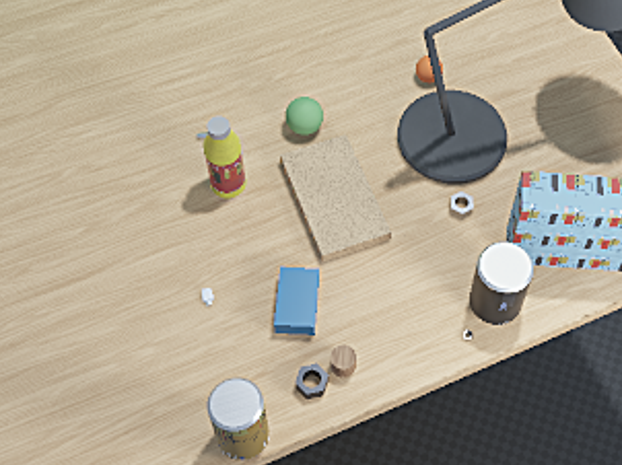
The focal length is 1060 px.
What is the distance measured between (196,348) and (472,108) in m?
0.546

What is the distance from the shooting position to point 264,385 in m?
1.411

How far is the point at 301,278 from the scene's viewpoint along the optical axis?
145.3 centimetres

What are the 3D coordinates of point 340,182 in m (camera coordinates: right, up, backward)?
(0.043, 0.073, -1.534)

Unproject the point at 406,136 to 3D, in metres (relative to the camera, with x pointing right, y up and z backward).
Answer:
(0.142, 0.142, -1.572)

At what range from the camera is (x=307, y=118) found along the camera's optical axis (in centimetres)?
155.5

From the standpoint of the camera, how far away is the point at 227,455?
1.360 m

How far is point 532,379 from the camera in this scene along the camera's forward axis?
236.8cm

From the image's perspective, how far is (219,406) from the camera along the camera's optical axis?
127.1 centimetres

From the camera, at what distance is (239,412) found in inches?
49.86

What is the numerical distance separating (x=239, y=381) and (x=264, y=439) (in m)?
0.103

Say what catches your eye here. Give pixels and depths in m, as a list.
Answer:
- can [239, 418]: 1.263 m
- bottle [223, 159]: 1.460 m
- box [334, 198]: 1.521 m

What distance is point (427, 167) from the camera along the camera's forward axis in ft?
5.070

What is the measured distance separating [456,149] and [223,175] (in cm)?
34.4

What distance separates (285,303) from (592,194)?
0.432m
